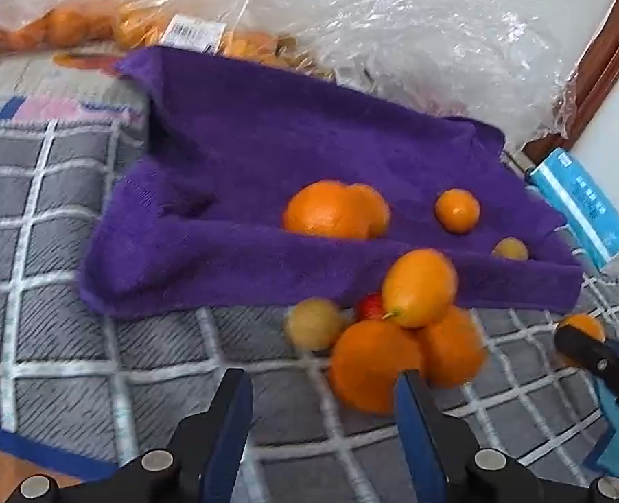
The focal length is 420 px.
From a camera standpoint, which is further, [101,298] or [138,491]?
[101,298]

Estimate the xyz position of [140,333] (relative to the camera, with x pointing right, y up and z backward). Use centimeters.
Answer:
(-6.7, -3.1, -15.5)

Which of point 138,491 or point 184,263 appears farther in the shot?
point 184,263

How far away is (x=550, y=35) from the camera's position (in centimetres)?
32.5

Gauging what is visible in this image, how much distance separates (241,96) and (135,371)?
0.234m

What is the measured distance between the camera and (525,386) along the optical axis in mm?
220

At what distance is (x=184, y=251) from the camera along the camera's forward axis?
155mm

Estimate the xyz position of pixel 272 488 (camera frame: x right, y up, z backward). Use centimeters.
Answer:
(-1.3, -8.0, -12.7)

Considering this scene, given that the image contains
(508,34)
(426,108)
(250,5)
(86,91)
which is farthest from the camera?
(426,108)

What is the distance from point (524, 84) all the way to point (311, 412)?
56.2 centimetres

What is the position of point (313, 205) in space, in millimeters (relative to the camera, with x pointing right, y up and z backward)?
(2, 21, -196)

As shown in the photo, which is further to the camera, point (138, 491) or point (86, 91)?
point (86, 91)

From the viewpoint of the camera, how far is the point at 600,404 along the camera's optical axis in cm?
23.6

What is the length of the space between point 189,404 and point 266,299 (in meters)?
0.061

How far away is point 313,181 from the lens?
27.7 cm

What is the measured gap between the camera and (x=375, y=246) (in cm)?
19.4

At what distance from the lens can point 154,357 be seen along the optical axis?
0.149 m

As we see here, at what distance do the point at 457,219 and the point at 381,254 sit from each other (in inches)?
4.94

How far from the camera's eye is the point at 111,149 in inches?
8.67

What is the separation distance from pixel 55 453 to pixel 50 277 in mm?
71

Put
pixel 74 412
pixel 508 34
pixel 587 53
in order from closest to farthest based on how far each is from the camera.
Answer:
pixel 74 412, pixel 508 34, pixel 587 53

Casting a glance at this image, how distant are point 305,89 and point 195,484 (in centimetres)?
32.3

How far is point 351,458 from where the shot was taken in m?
0.149
